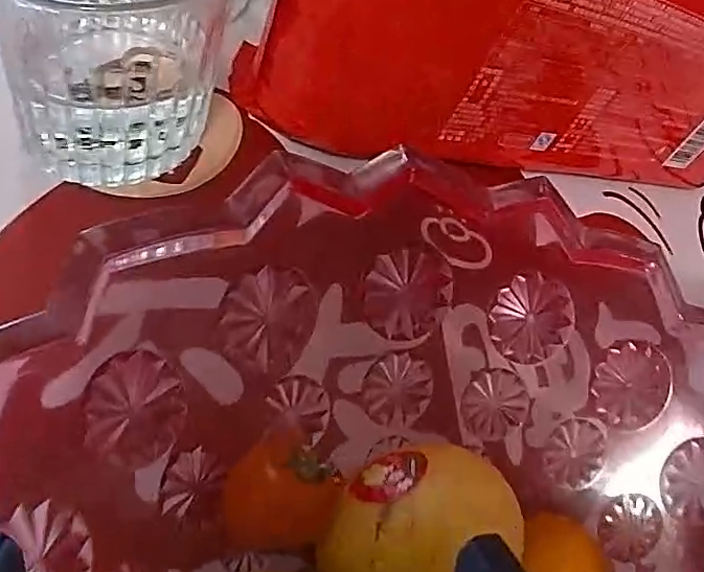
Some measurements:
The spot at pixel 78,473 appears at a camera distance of 12.7 cm.
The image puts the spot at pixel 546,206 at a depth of 18.1 cm.
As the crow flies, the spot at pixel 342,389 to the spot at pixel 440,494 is 4.7 cm.
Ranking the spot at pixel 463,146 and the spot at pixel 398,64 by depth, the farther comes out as the spot at pixel 463,146.
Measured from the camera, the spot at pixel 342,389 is 18.1 cm away.
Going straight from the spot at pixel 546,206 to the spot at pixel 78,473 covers 14.4 cm.
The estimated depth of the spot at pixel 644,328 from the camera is 19.0 cm.
